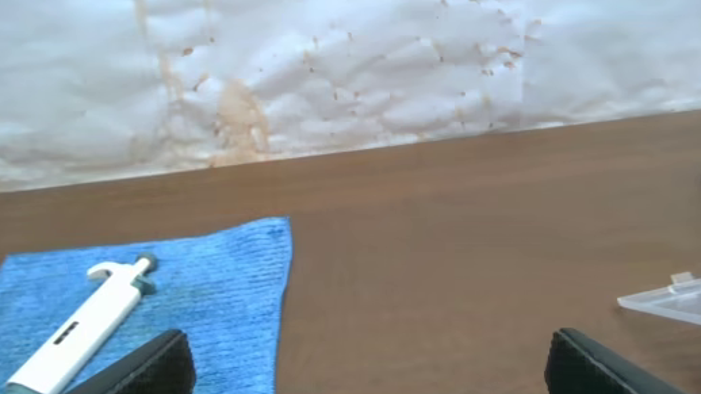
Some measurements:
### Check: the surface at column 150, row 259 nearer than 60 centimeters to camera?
yep

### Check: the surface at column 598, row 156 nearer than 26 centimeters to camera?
nope

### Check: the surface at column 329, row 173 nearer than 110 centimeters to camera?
yep

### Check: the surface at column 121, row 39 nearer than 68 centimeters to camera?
yep

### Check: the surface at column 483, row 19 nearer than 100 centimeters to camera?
yep

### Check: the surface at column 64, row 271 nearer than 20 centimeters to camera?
nope

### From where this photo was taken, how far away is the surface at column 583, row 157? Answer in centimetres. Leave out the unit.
53.1

